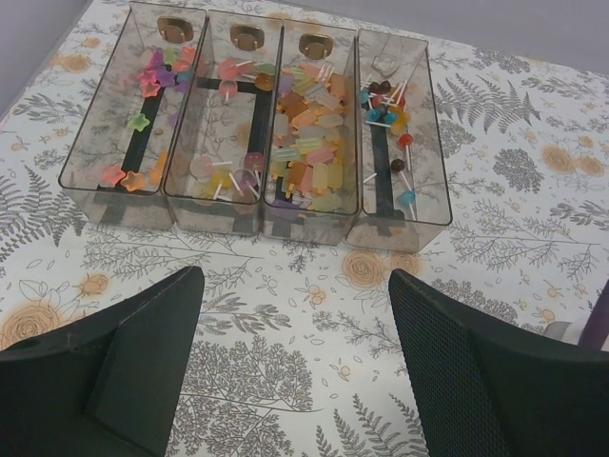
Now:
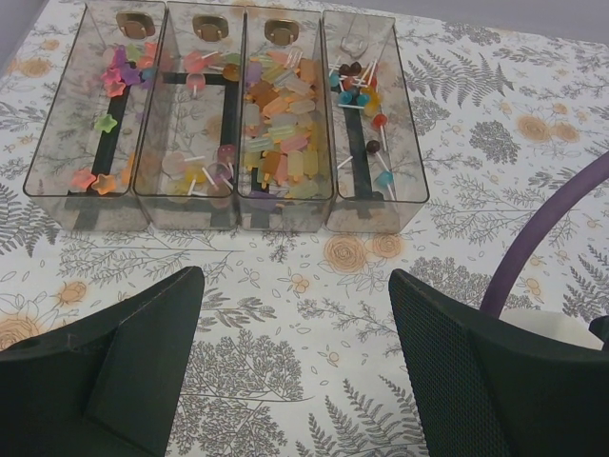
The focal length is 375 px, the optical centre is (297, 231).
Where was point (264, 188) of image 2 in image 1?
[287, 198]
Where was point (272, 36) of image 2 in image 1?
[306, 50]
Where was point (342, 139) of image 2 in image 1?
[367, 155]
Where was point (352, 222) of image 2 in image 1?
[372, 238]
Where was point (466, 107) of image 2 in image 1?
[492, 133]
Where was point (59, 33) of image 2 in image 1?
[100, 32]
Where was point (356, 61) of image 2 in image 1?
[386, 80]
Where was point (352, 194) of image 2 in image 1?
[374, 211]
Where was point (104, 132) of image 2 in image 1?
[136, 131]
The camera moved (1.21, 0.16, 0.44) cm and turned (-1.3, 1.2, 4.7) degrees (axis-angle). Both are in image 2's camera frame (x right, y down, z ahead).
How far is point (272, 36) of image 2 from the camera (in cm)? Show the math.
Match in image 1: (306, 50)
Lens distortion: small
Corrected for the turn = (306, 50) rotated by (1.3, -1.2, -4.7) degrees = (283, 40)
Shift in x = 283 − 272 = 11 px
Pixels from centre = 283 − 297 = -14 px
Depth = (focal length × move right − pixels from centre × move ahead) ÷ shift = (375 × 1.21 − (-14) × 0.44) ÷ 11 = (453.75 − (-6.16)) ÷ 11 = 459.91 ÷ 11 = 41.8 cm
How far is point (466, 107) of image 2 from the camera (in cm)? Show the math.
Match in image 1: (492, 133)
Lens distortion: small
Corrected for the turn = (492, 133) rotated by (1.3, -1.2, -4.7) degrees = (474, 110)
Shift in x = 474 − 466 = 8 px, too small to triangulate
Depth ≈ 44.0 cm
